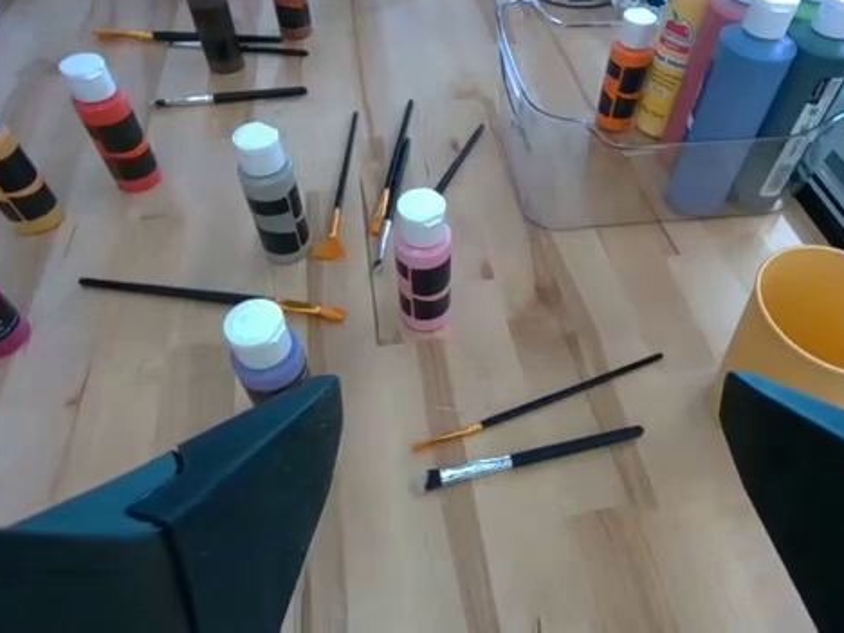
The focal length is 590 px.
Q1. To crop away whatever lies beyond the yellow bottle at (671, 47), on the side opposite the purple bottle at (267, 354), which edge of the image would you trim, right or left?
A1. right

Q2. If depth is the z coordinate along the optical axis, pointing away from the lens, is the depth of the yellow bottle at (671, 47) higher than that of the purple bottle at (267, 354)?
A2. yes

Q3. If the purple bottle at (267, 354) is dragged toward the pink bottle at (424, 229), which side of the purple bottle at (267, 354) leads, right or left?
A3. right

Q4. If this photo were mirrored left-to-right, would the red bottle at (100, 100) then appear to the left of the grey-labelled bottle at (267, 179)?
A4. no

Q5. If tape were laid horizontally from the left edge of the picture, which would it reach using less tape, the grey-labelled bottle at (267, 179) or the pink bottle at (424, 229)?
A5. the grey-labelled bottle

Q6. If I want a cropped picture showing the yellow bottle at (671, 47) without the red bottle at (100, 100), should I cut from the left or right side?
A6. left

